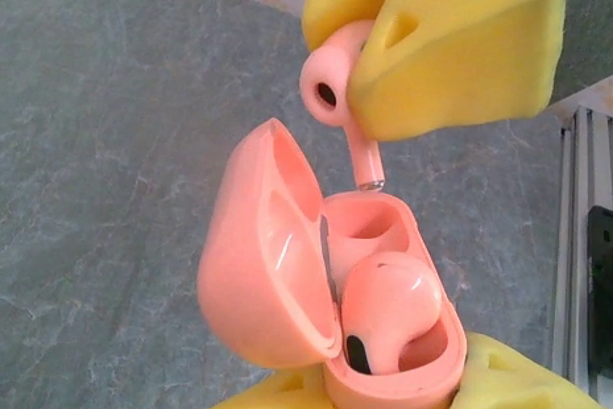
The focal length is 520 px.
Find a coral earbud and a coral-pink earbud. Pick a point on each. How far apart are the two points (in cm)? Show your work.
Coral earbud: pixel (393, 292), depth ≈ 7.4 cm
Coral-pink earbud: pixel (326, 71), depth ≈ 8.5 cm
Gap in the image plane ≈ 3.5 cm
Depth gap = 8.5 - 7.4 = 1.1 cm
Distance = √(gap in the image plane² + depth gap²) = √(3.5² + 1.1²) = 3.7 cm
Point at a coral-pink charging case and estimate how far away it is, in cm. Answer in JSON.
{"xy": [266, 302], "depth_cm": 6.1}
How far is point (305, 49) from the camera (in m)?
0.65
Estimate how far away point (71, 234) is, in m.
0.38
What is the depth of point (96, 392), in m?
0.31
